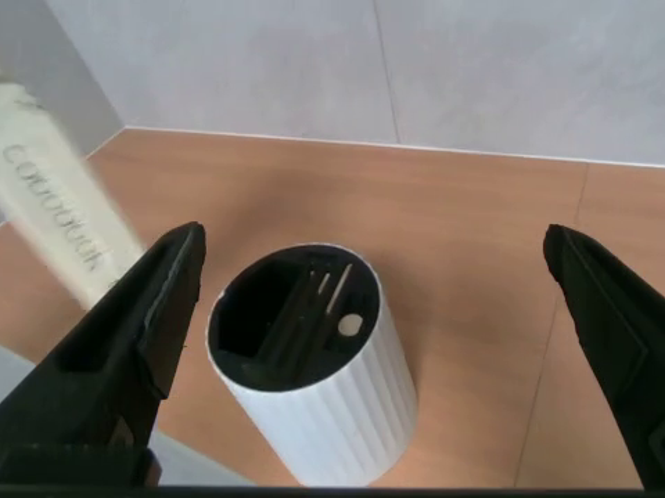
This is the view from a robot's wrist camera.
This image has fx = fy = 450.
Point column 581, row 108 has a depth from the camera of 59 cm.
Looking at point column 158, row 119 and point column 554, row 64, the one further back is point column 158, row 119.
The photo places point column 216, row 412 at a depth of 56 cm.
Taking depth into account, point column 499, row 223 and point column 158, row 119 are 81 cm apart.
